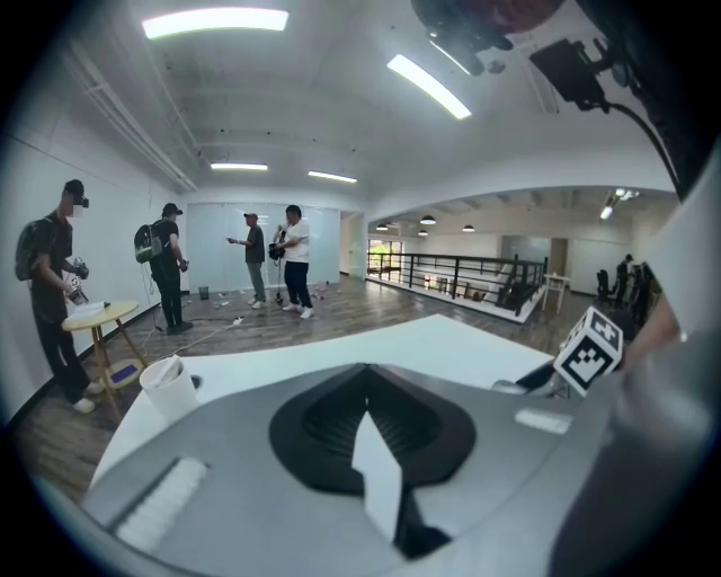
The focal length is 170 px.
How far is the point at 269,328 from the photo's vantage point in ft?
6.40

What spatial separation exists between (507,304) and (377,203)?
13.478 feet

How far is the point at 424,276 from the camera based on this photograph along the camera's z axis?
13.807 feet

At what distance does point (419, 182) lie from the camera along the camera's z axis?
332.0cm

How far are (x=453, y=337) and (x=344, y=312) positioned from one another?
221.0 centimetres

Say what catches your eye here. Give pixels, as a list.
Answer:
- small round table (101, 318)
- white cup (169, 388)

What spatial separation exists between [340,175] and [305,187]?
1222mm

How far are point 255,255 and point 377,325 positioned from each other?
2213mm

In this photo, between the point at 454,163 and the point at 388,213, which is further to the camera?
the point at 388,213

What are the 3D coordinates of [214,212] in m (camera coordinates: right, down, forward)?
(-3.400, -1.780, 3.090)

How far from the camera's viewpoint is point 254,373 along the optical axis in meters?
0.27

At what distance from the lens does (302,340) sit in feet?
5.68

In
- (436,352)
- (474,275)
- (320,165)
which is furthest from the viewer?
(320,165)

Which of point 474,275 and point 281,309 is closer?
point 281,309

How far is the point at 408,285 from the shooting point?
432.8cm

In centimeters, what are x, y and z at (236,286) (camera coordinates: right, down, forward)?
(-304.2, -4.4, 365.9)

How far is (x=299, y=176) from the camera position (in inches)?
151.89

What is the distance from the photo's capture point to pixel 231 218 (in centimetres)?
331.9
